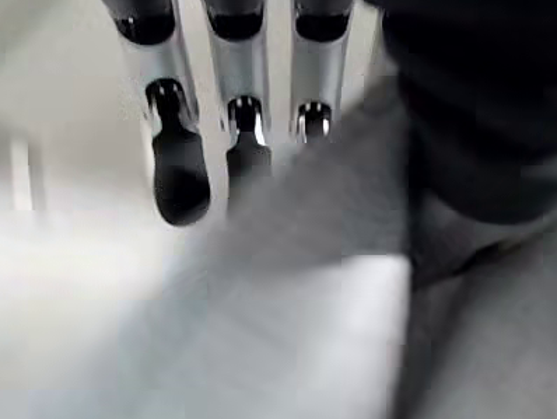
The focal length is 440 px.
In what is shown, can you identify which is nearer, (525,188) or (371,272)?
(525,188)

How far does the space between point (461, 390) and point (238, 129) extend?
0.14 metres

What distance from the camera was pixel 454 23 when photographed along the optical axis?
0.163ft

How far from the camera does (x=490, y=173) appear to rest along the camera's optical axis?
0.216 ft

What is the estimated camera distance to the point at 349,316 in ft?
0.27

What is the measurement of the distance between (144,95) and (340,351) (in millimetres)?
105

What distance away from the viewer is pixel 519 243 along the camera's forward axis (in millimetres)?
90

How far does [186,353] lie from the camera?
9.0cm

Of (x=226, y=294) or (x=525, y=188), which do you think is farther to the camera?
(x=226, y=294)

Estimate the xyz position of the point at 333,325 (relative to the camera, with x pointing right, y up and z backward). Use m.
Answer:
(0.011, -0.022, -0.083)

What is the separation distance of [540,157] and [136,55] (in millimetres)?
118

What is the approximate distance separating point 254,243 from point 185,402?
0.113ft

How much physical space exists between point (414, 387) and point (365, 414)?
1.3cm

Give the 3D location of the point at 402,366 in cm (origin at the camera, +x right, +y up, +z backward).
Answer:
(2.5, -3.2, -8.6)

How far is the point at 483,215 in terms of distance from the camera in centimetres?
9.0

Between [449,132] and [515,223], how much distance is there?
22 millimetres

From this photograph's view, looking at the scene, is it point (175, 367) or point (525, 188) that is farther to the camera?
point (175, 367)

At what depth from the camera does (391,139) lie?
9.6 centimetres

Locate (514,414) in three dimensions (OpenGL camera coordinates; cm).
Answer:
(5.4, -4.7, -9.7)

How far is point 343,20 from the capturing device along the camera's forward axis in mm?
127

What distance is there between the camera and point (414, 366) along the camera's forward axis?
8.7 centimetres
